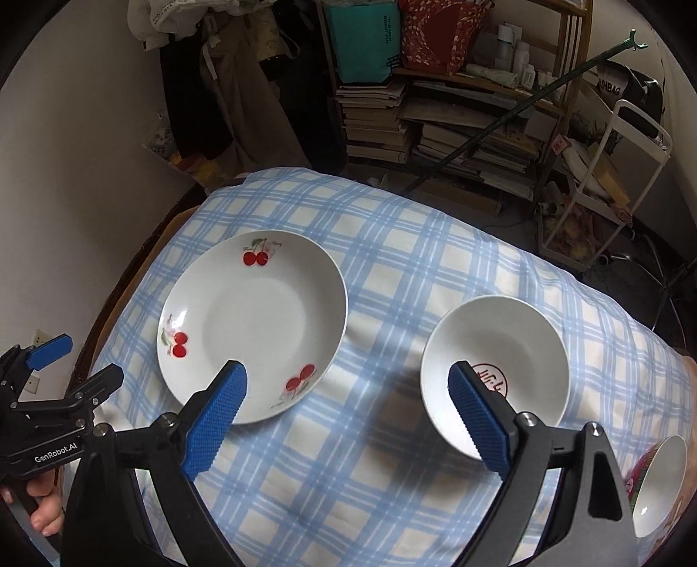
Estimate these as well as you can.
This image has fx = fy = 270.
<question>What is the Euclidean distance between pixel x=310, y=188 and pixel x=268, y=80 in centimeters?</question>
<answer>Around 61.6 centimeters.</answer>
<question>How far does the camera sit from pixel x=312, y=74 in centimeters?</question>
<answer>Around 66.2 centimeters.</answer>
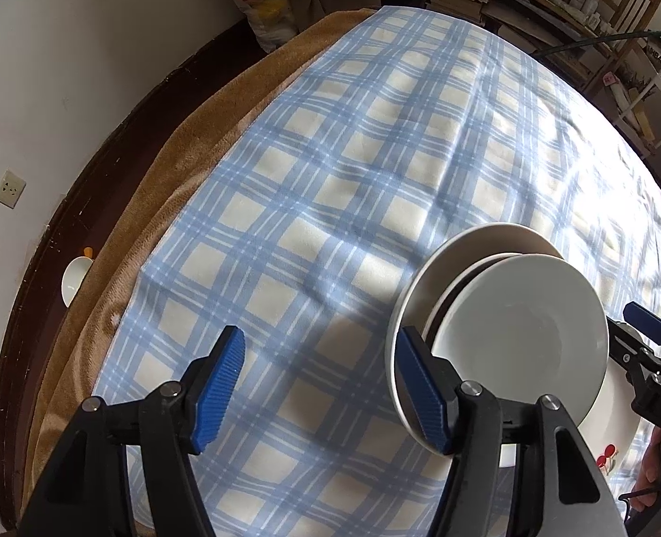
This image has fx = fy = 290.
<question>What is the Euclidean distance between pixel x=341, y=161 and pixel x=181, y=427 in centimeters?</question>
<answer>Around 21.6 centimeters.</answer>
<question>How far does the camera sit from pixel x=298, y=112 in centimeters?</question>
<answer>Around 23.8 centimeters.</answer>
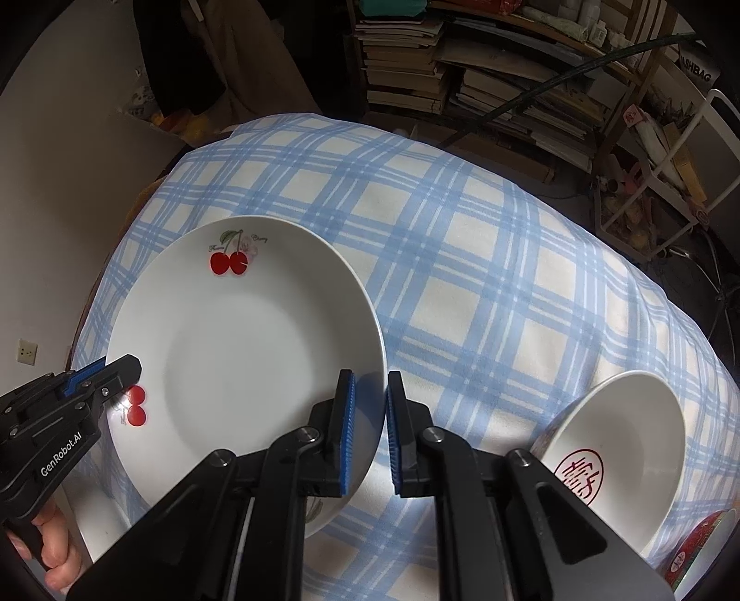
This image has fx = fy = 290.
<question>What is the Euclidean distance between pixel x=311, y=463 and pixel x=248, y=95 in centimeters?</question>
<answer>Around 86.5 centimeters.</answer>
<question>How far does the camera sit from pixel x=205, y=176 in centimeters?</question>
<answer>Around 21.2 centimeters.</answer>
